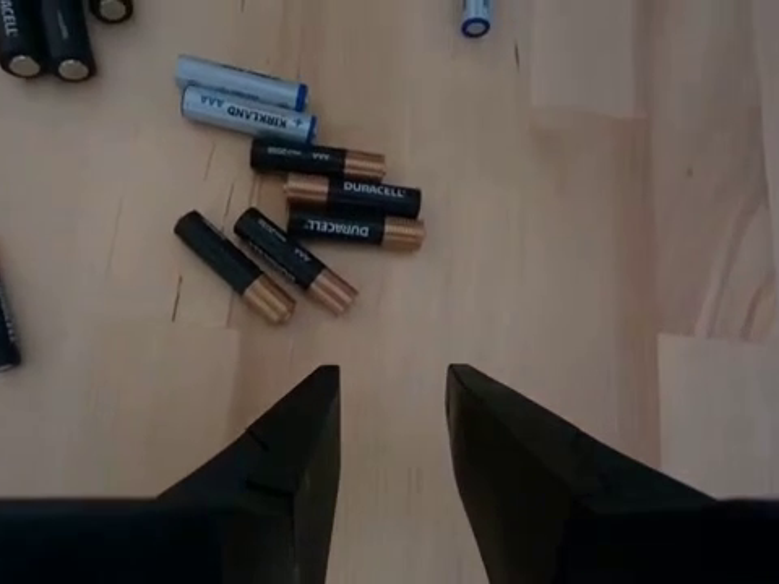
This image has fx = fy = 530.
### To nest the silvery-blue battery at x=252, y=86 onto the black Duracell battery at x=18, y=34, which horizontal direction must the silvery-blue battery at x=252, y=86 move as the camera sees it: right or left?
left

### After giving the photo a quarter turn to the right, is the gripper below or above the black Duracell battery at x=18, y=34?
below

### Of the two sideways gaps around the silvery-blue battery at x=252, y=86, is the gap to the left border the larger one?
no

